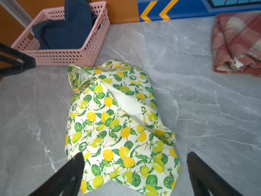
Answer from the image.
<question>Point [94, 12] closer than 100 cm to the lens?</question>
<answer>yes</answer>
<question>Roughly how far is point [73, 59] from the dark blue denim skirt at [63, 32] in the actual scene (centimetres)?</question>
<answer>15.4 cm</answer>
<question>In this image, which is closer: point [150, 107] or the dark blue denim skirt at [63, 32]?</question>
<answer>point [150, 107]</answer>
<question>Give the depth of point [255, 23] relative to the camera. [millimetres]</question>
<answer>280 mm</answer>
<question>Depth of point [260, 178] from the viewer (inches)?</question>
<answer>7.7 in</answer>
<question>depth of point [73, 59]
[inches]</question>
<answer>15.7 in</answer>
